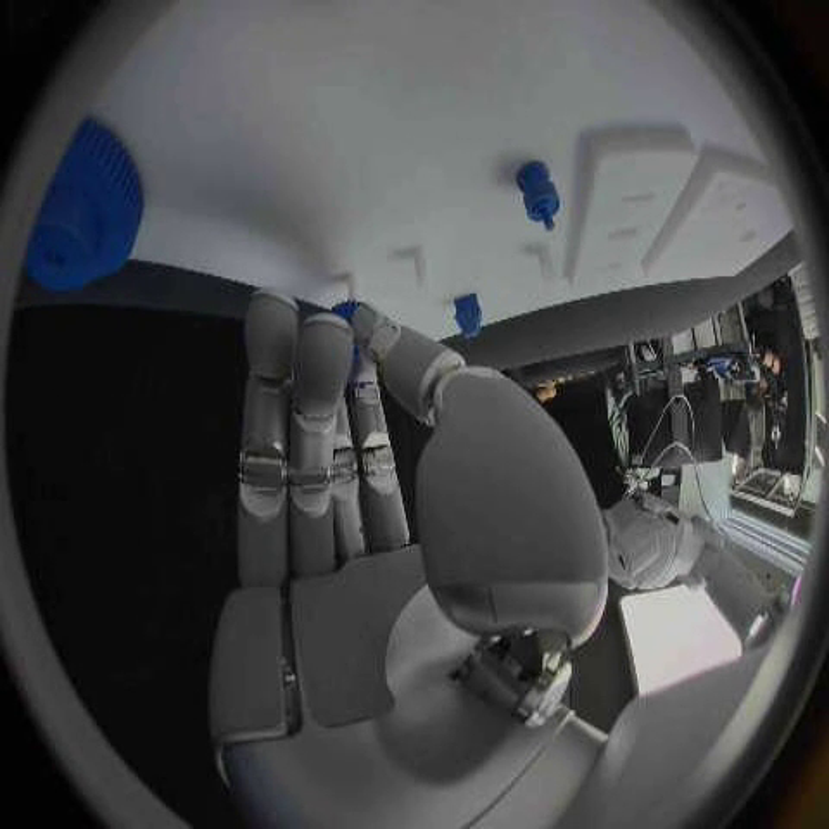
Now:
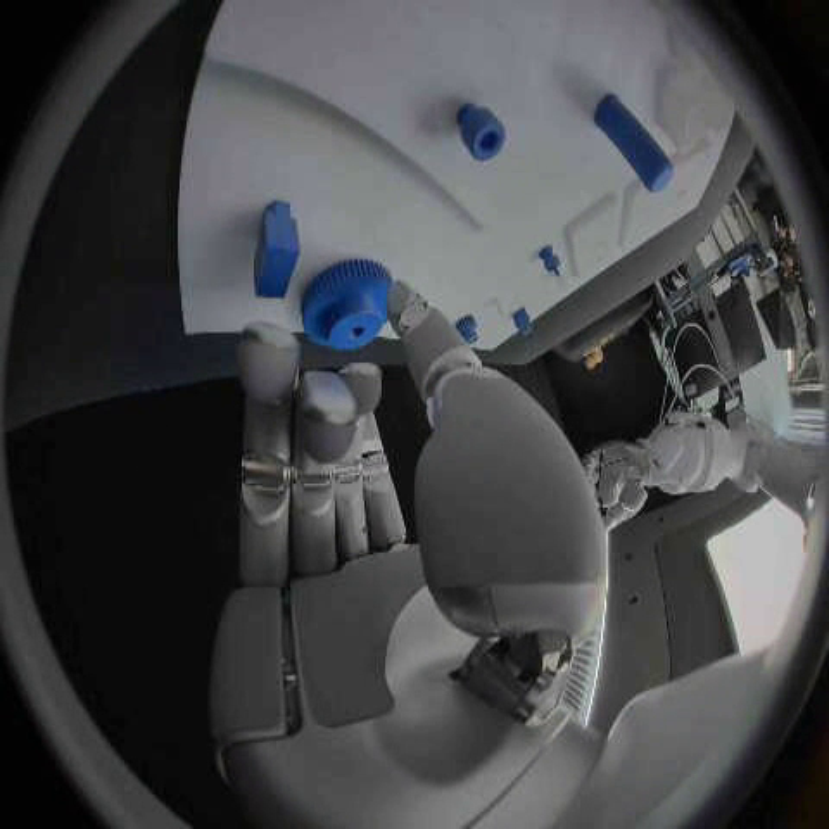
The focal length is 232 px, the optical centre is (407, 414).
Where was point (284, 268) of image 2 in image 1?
moved
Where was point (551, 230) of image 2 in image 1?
[555, 122]
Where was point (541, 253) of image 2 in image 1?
[522, 174]
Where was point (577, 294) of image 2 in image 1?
[557, 313]
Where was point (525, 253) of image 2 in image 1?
[486, 151]
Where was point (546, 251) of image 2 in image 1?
[535, 172]
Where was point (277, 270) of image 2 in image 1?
moved
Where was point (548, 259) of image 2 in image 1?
[535, 189]
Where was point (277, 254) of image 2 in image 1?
moved
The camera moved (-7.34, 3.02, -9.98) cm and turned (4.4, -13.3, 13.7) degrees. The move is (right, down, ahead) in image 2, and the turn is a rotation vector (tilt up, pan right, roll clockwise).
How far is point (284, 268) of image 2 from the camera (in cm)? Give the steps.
In image 1: it moved, so can't triangulate
Estimated depth: about 7.2 cm
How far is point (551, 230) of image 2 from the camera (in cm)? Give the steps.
In image 1: (555, 122)
Lens distortion: too large to triangulate
Estimated depth: about 13.9 cm
